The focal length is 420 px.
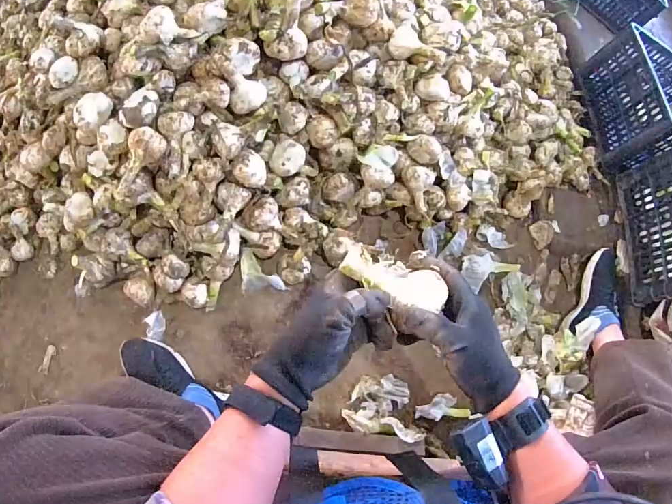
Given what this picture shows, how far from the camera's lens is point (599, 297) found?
0.738m

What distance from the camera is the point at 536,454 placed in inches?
12.24

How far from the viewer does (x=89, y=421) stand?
0.308m

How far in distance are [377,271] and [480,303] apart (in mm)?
101

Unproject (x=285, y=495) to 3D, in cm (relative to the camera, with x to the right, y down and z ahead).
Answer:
(-4.8, 22.1, 33.6)

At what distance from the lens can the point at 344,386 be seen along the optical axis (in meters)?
0.643

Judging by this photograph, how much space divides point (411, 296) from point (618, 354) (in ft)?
1.523

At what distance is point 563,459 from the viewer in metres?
0.307

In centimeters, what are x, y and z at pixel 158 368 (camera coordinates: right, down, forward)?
(-26.8, 16.7, 57.1)

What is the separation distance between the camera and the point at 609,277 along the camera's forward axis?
0.757 meters

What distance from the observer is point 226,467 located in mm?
287

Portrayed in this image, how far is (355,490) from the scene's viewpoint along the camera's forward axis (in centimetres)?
32.3

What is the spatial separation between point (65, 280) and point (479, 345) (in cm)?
65.3

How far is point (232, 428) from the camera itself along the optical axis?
0.307 metres

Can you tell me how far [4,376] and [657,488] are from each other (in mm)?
992

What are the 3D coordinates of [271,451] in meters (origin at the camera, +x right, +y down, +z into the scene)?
(-0.054, 0.161, 0.312)
